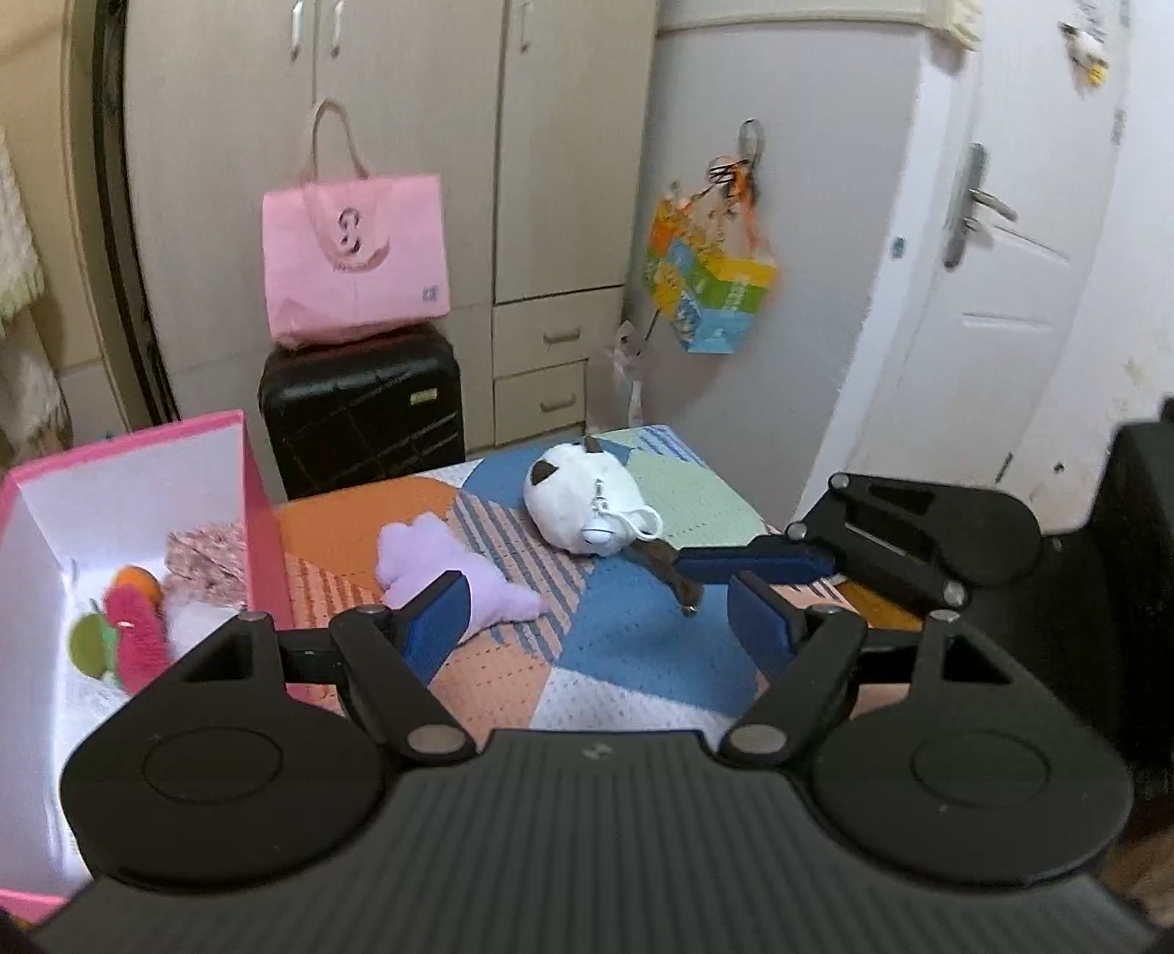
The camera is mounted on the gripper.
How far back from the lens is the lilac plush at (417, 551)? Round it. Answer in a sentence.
The range from the camera to the lilac plush at (417, 551) is 32 cm.
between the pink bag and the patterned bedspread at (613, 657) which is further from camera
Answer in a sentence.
Of the pink bag and the patterned bedspread, the more distant from the viewpoint is the pink bag.
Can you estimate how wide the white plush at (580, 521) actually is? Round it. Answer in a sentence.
The true width of the white plush at (580, 521) is 7 cm.
